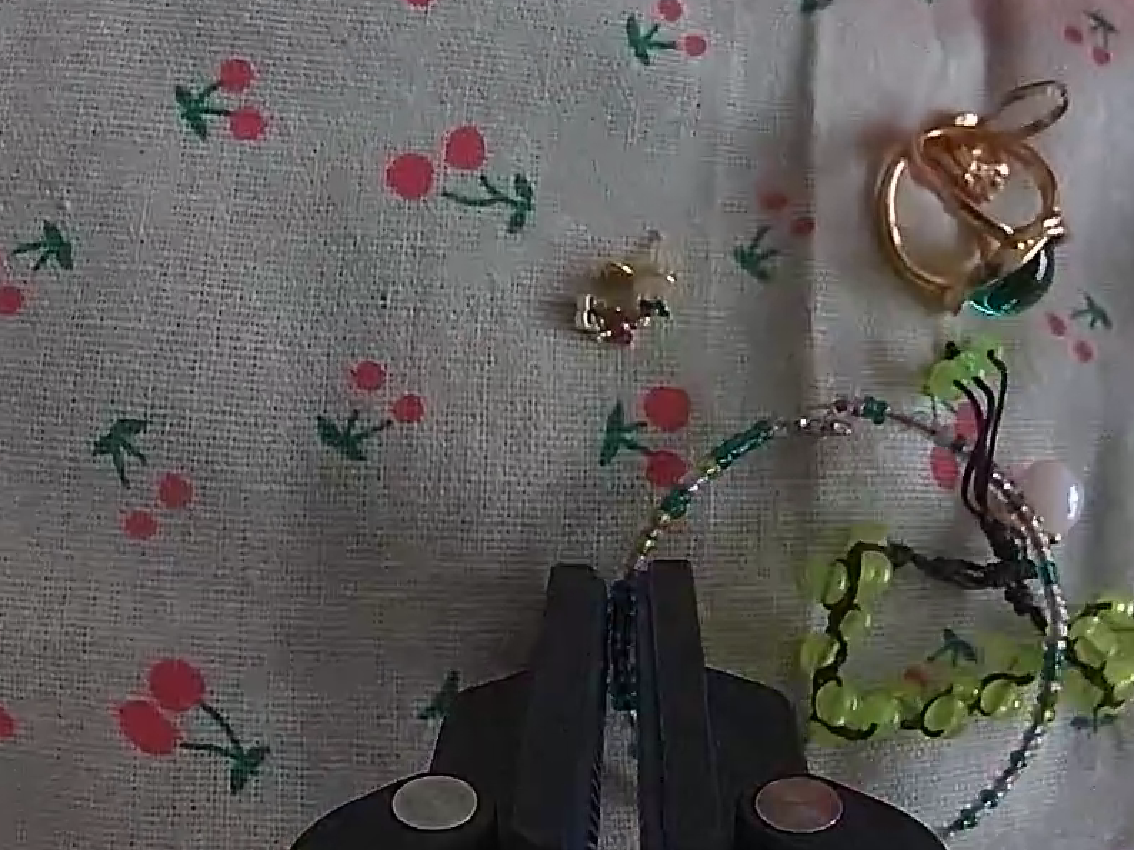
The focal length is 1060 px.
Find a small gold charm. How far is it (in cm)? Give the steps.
Pixel: (629, 295)
Edge pixels: (578, 331), (669, 269)
Size in pixels = √((669 - 578)² + (331 - 269)²) = 110 px
Real size ≈ 1.5 cm
Depth = focal length · real size / size in pixels = 1060 · 1.5 / 110 = 14.5 cm
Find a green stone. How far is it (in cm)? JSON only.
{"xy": [1009, 295], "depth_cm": 14.8}
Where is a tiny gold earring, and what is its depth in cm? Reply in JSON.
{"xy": [961, 160], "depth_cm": 15.5}
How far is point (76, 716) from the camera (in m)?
0.104
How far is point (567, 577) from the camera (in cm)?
11.5
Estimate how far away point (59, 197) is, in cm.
11.7
